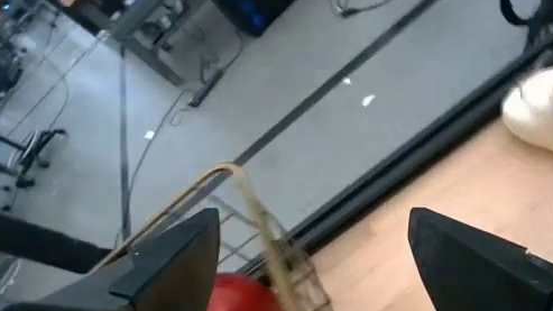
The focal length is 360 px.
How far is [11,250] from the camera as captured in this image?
1371 millimetres

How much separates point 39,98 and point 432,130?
558.8 cm

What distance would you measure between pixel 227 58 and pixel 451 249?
2406mm

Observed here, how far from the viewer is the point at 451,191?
249 millimetres

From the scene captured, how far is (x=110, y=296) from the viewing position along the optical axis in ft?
0.194

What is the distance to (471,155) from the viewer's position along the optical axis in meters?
0.252

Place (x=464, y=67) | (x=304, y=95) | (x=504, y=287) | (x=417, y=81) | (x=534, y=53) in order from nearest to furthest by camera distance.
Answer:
(x=504, y=287) < (x=534, y=53) < (x=464, y=67) < (x=417, y=81) < (x=304, y=95)

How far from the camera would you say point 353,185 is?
0.902 feet

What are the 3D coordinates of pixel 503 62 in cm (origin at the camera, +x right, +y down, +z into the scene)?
(75.6, -31.0, 120.4)

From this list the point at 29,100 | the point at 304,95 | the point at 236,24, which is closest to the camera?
the point at 304,95

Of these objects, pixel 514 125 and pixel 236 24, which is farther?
pixel 236 24

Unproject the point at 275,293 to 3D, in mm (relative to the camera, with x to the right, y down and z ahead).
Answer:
(-1, 97, 252)

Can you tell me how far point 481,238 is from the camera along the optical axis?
0.081 m

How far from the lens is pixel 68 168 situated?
3100 mm

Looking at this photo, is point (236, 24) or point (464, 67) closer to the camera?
point (464, 67)

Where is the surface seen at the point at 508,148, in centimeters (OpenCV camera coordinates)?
(15.5, -0.4, 24.0)

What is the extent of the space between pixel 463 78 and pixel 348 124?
449 mm

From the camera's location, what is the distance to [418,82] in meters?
1.379

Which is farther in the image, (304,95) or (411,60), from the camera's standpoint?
(304,95)

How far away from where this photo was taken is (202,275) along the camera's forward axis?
0.090 m

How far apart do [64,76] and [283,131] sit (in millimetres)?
4024

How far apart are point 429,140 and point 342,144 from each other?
3.958ft

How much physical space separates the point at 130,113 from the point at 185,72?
1.999 feet
